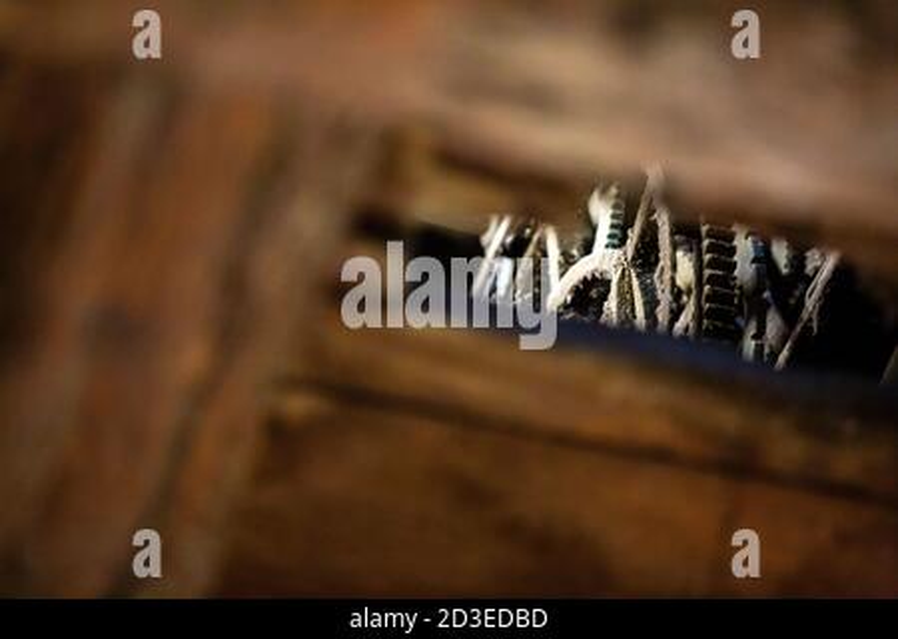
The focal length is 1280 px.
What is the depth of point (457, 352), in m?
0.249
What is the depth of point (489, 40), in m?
0.213
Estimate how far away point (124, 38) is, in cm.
21.4
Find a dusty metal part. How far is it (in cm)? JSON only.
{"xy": [719, 286], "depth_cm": 56.2}
